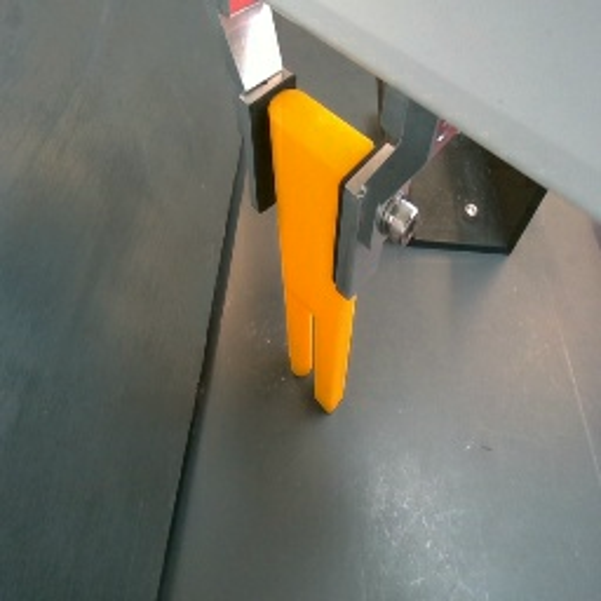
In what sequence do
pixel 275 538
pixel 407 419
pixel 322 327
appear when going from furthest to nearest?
1. pixel 407 419
2. pixel 275 538
3. pixel 322 327

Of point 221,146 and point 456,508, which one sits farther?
point 221,146

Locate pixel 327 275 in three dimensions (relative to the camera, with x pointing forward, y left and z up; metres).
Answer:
(0.155, -0.014, 0.008)

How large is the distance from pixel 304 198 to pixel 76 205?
0.481 ft

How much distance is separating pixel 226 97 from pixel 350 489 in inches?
10.39

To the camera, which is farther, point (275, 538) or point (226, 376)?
point (226, 376)

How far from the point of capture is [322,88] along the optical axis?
1.226 ft

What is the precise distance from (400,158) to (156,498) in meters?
0.181

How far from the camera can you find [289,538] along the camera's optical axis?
0.206 meters

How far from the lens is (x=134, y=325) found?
0.703 ft

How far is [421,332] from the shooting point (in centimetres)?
25.9

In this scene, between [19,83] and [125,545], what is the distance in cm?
19.7

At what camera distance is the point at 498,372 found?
24.5cm

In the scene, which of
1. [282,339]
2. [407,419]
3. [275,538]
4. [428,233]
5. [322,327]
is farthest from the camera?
[428,233]

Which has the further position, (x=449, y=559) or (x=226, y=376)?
(x=226, y=376)

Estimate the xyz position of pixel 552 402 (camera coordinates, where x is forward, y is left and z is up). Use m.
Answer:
(0.236, -0.169, -0.050)

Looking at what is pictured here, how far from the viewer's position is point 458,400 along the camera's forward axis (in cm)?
23.8

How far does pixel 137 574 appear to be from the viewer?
0.183 meters

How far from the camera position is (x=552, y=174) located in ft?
0.204

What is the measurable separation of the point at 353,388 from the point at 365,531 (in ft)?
0.214

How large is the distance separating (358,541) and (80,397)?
159mm

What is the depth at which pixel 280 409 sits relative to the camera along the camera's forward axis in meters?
0.237

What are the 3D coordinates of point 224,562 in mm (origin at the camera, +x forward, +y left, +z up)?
(202, 39, -109)
